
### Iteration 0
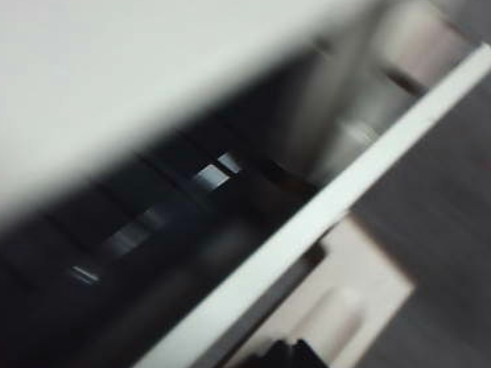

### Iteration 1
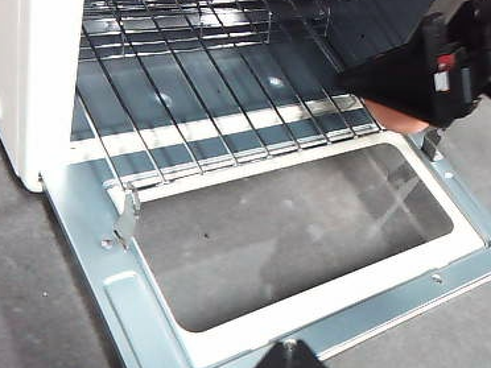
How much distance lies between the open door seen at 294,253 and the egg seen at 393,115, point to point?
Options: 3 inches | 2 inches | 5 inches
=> 5 inches
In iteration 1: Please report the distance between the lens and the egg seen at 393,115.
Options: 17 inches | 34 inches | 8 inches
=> 17 inches
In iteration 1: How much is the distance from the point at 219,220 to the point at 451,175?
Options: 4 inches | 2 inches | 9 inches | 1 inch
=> 9 inches
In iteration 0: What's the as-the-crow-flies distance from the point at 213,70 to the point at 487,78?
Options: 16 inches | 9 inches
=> 16 inches
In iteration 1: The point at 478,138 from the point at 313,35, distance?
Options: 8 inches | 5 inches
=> 8 inches
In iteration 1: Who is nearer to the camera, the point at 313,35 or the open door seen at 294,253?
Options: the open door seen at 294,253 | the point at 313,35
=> the open door seen at 294,253
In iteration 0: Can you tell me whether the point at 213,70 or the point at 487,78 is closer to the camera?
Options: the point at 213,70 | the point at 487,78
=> the point at 213,70
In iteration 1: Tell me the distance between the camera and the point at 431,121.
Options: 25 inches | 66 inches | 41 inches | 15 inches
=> 15 inches
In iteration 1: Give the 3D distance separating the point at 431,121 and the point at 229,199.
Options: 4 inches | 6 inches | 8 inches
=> 6 inches
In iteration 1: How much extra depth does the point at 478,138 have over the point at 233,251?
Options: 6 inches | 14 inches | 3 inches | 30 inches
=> 6 inches
